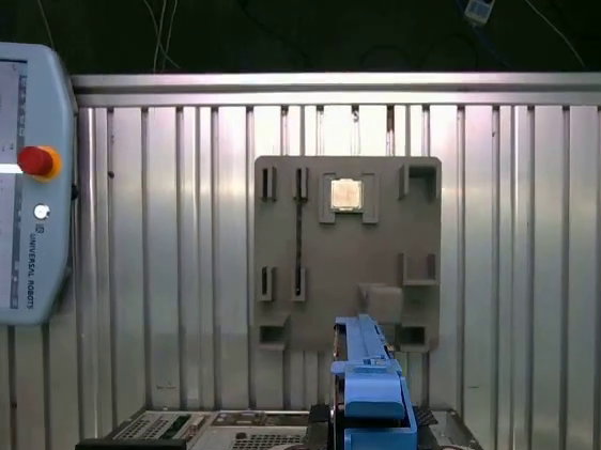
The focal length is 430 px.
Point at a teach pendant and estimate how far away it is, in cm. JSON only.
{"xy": [31, 183], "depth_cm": 43.9}
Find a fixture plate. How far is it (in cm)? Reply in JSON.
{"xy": [348, 277], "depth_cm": 47.4}
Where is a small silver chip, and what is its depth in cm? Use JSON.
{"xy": [345, 194], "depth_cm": 45.8}
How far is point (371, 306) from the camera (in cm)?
33.8
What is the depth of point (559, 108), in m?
0.476
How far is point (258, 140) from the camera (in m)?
0.479
